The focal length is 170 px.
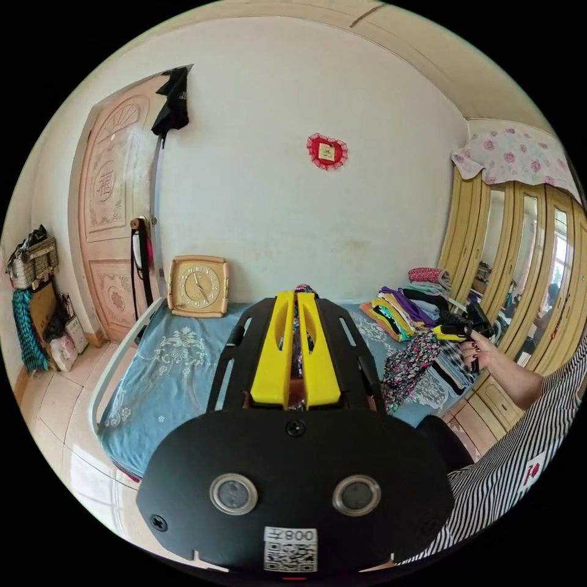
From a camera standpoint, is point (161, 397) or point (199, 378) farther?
point (199, 378)

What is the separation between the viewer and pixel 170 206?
2.667 ft

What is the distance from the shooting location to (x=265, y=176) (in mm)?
893

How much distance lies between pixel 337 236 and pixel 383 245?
457 millimetres

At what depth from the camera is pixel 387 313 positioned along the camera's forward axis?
1.150 meters

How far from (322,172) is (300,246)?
532 millimetres

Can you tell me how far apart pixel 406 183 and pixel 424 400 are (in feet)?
5.291

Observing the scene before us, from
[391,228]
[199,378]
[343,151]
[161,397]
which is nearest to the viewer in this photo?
[161,397]

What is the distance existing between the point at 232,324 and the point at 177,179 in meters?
0.980

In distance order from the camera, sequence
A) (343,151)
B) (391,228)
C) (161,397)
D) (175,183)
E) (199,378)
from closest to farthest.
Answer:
1. (161,397)
2. (199,378)
3. (175,183)
4. (343,151)
5. (391,228)

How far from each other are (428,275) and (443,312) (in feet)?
1.213

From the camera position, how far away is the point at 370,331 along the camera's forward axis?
1.141 meters

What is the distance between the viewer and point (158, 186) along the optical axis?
2.375 feet

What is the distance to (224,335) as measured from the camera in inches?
34.99

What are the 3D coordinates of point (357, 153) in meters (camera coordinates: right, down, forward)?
(0.444, -1.046, 0.930)

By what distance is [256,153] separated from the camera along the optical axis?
0.814m

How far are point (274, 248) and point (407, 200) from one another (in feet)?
4.072

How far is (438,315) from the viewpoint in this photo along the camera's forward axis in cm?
118.3

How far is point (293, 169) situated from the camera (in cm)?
91.2

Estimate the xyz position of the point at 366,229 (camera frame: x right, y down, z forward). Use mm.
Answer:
(552, -542, 1217)

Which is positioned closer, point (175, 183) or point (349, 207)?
point (175, 183)

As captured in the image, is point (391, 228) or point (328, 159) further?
point (391, 228)

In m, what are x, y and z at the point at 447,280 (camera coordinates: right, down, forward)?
(1.376, -0.170, 1.197)
